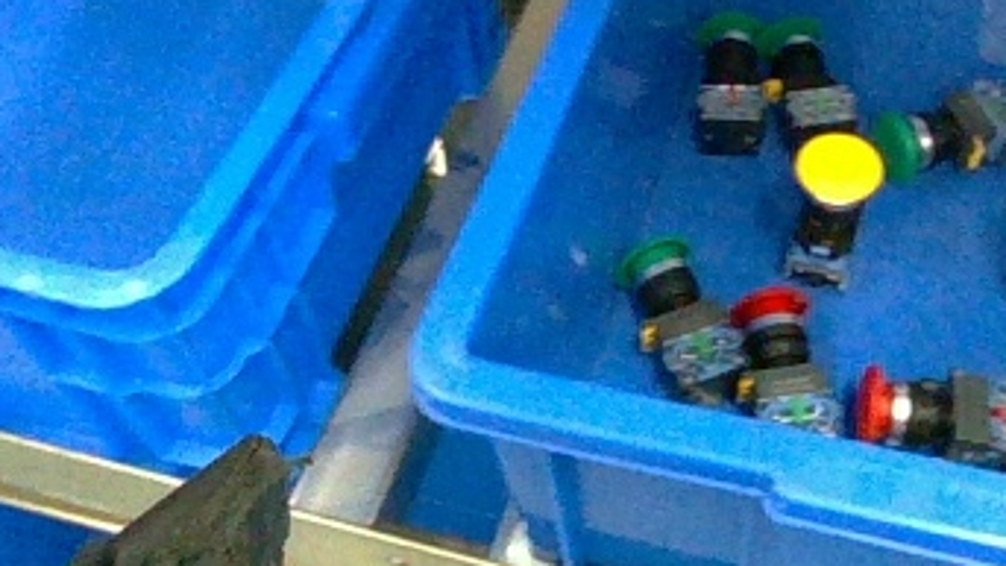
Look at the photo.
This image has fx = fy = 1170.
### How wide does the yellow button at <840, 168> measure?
Roughly 3.9 cm.

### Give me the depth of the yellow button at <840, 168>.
Roughly 52.6 cm.

